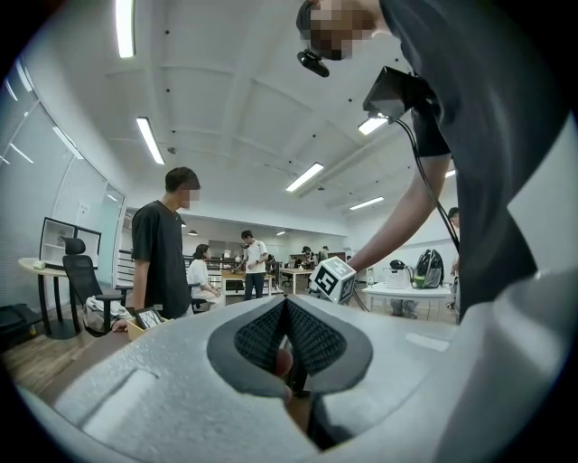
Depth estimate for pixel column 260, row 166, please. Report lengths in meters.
3.781 meters
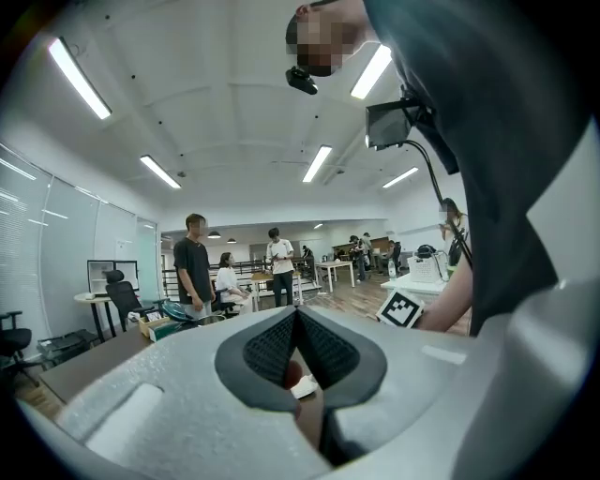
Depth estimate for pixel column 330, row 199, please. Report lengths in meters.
4.685 meters
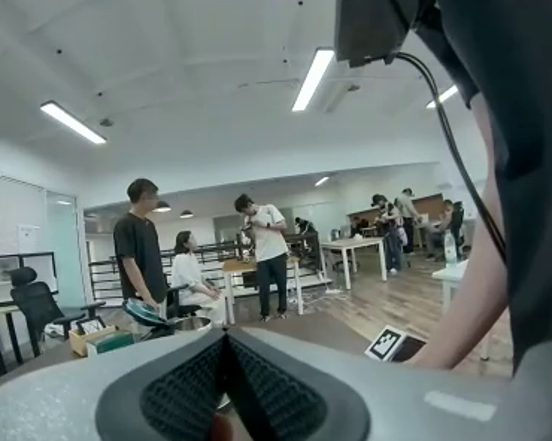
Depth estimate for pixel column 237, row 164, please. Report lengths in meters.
4.288 meters
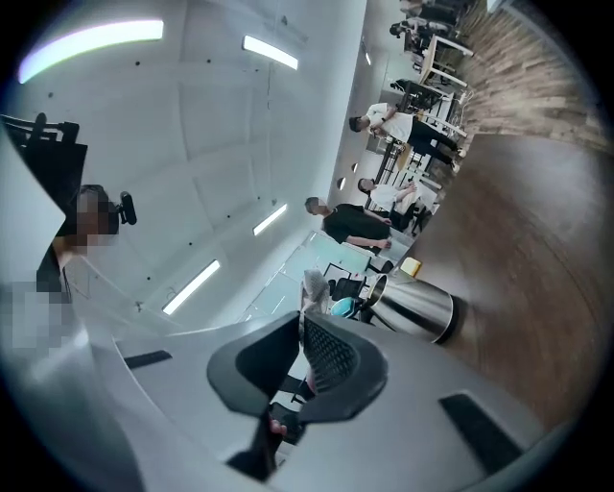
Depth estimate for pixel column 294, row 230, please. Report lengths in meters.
5.092 meters
